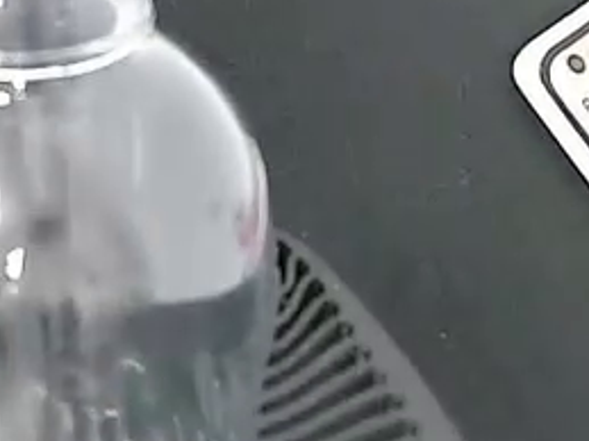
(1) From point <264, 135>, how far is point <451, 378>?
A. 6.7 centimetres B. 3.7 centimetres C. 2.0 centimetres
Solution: A.
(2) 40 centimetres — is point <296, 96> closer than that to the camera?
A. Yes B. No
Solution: A.
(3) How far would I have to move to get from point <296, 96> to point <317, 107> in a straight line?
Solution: 0.6 centimetres.
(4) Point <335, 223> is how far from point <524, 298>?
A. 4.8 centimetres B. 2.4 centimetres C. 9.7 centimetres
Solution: A.
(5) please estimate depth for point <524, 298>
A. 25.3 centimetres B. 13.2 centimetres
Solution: A.
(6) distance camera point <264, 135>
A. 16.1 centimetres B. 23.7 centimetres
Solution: B.
